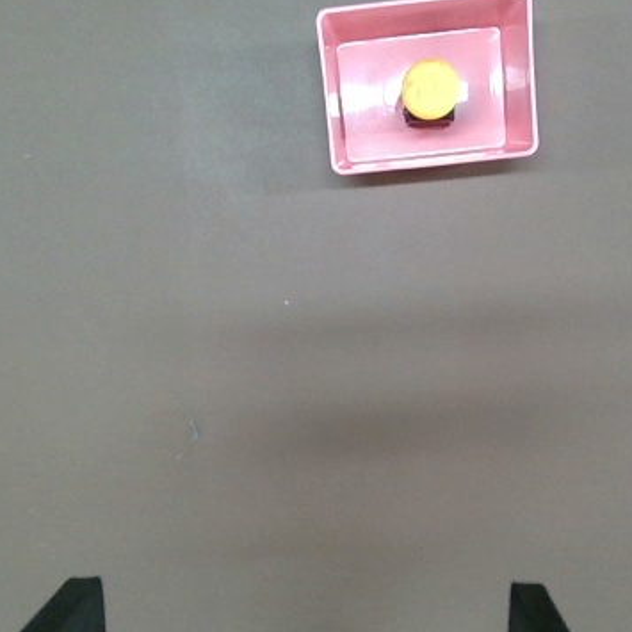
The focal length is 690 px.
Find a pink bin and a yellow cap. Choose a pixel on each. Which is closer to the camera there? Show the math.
Pink bin: pixel (479, 31), depth ≈ 52.4 cm
Yellow cap: pixel (431, 84), depth ≈ 45.7 cm
Comparison: 45.7 < 52.4
Answer: yellow cap
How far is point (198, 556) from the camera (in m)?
0.62
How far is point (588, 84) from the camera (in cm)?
53.2
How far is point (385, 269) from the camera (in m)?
0.56
